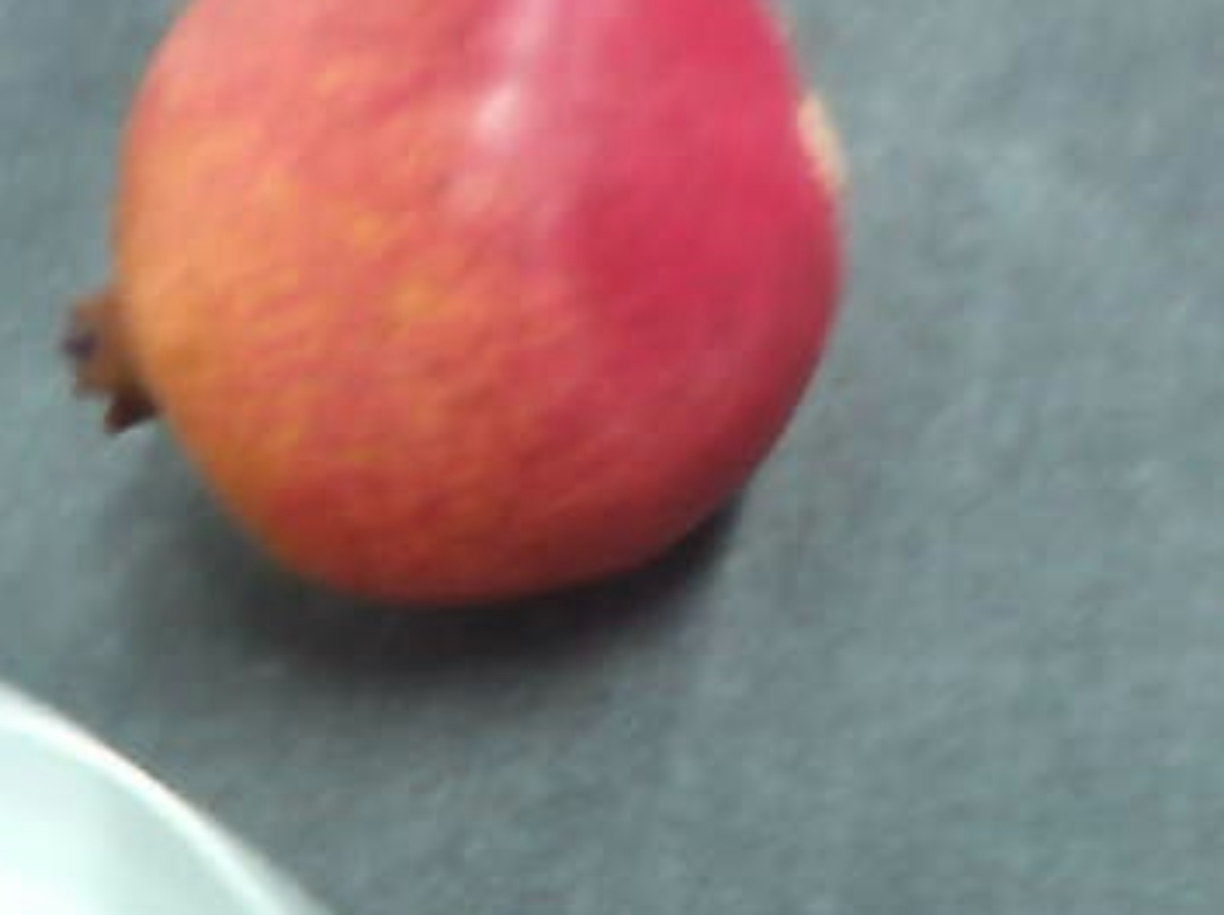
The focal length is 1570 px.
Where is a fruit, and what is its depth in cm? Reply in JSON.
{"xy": [473, 299], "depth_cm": 14.9}
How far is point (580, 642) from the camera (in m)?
0.20
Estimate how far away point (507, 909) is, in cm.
18.4
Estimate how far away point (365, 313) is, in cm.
15.1
